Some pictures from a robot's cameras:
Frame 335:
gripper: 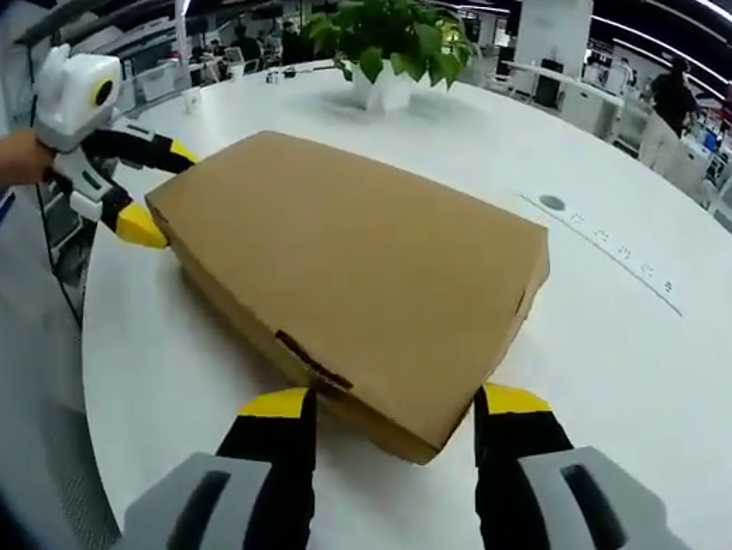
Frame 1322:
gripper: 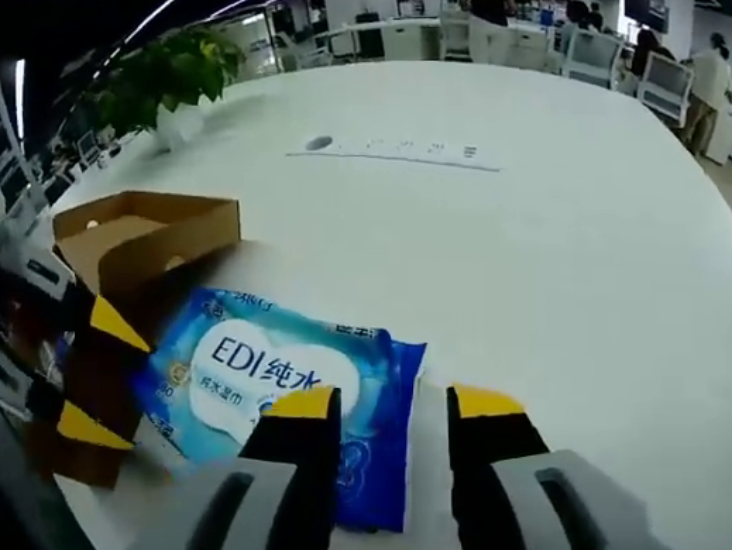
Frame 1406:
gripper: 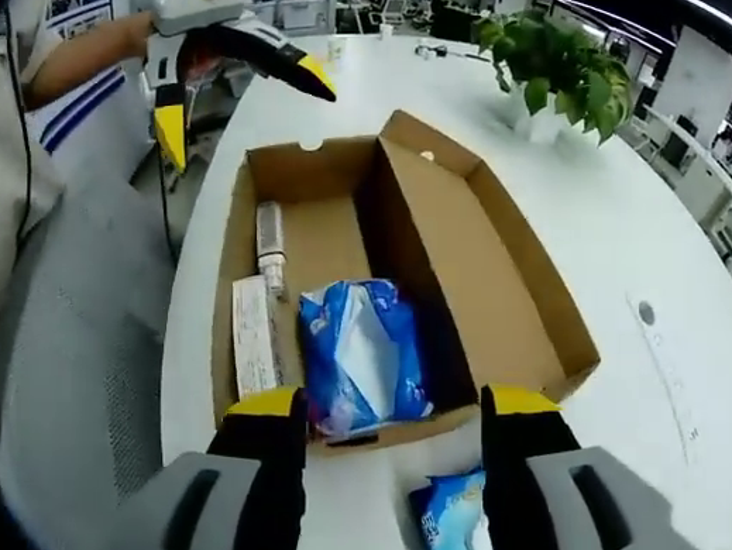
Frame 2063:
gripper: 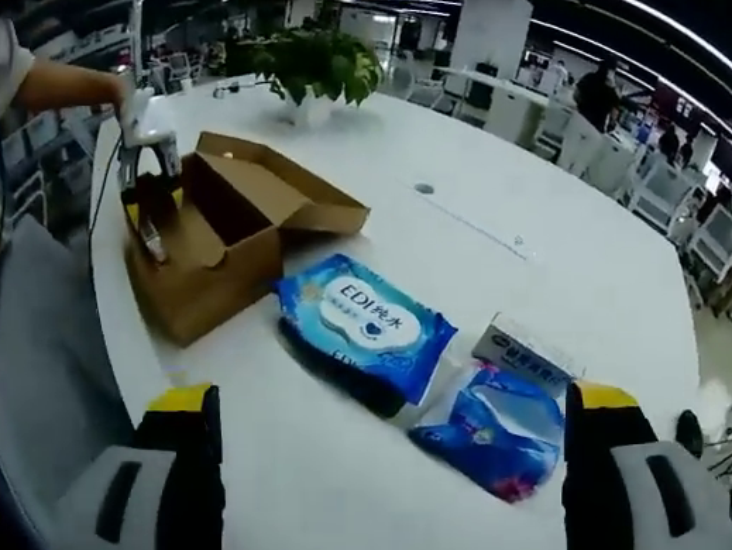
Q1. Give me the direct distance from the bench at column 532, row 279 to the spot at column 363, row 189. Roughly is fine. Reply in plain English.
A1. Close to 34 cm.

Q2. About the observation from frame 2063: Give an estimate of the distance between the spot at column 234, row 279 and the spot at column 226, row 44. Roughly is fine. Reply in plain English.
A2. Straight line: 650 cm.

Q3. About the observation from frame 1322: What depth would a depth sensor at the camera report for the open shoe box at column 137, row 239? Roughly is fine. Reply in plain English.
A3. Roughly 16 cm.

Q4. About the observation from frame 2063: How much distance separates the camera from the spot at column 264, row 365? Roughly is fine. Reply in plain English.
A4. It's about 29 cm away.

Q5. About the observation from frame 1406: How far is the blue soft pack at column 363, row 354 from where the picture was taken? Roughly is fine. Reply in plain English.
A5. Close to 20 cm.

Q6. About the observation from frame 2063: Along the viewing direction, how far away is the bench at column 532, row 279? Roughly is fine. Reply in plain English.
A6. 41 cm from the camera.

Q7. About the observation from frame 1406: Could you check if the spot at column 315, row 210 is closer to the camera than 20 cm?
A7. no

